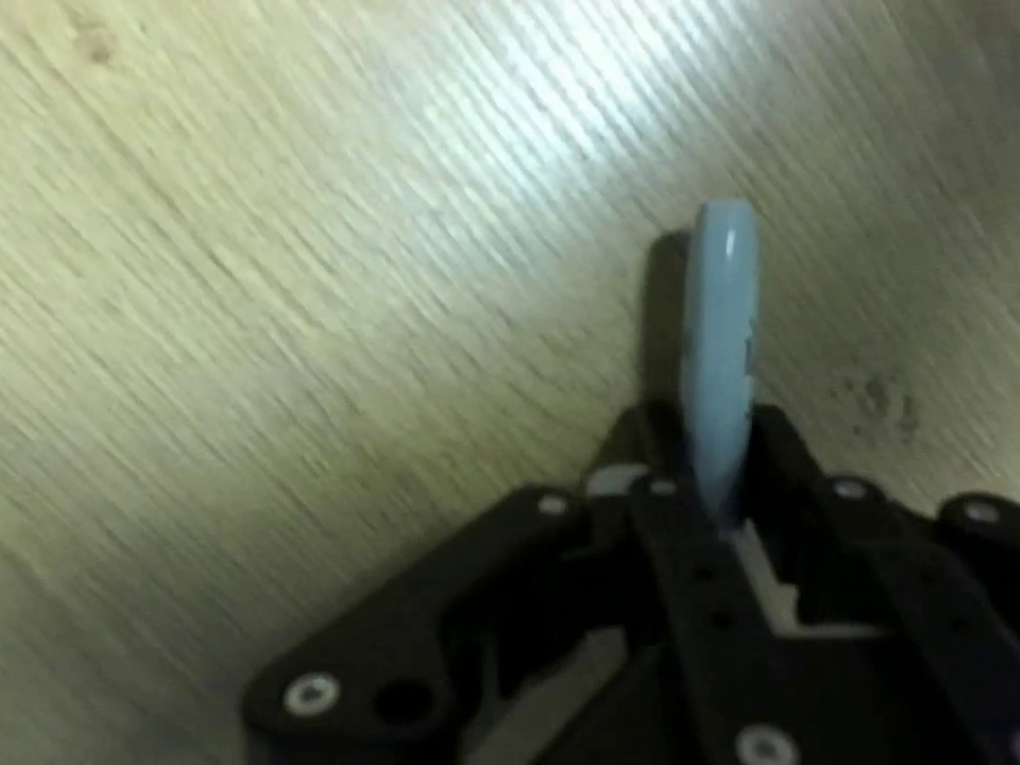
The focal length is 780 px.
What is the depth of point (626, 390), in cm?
17.5
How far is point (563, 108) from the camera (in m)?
0.167
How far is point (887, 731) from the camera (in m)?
0.081
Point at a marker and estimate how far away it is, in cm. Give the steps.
Pixel: (721, 308)
Edge pixels: (680, 361), (752, 365)
Size in pixels = √((752 - 680)² + (365 - 361)²) = 72 px
Real size ≈ 1.4 cm
Depth = focal length · real size / size in pixels = 780 · 1.4 / 72 = 15.2 cm
